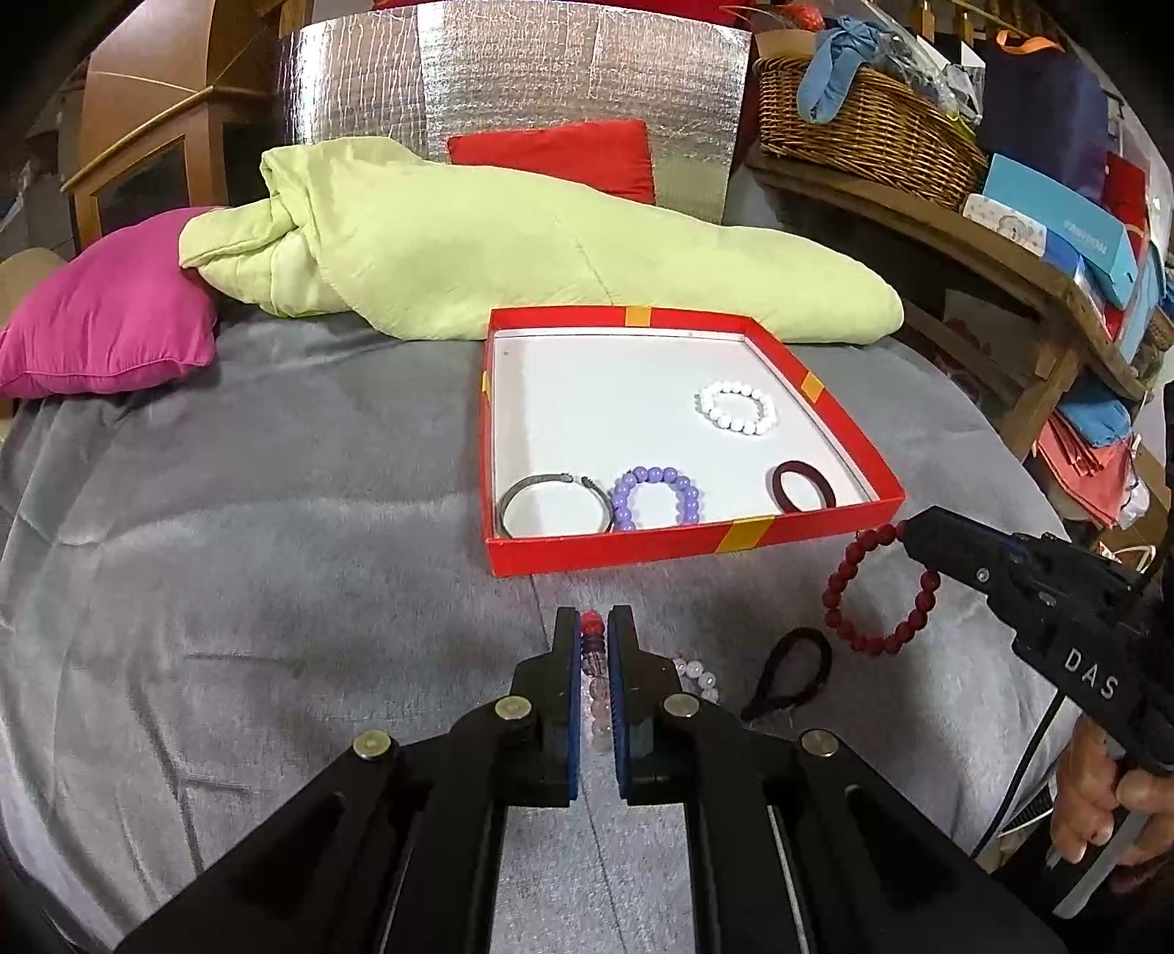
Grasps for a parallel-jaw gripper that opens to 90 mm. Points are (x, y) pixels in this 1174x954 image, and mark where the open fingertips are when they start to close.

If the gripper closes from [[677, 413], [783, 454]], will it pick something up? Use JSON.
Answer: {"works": false, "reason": "slips"}

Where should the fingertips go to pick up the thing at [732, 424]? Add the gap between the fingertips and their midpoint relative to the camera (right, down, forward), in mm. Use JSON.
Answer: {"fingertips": [[687, 393], [787, 429]], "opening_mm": 83, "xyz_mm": [117, -73, 330]}

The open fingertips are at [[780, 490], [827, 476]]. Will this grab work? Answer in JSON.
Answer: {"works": false, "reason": "misses"}

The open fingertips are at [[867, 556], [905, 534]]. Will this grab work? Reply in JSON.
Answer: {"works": true}

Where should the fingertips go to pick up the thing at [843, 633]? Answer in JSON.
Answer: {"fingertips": [[883, 586], [923, 547]]}

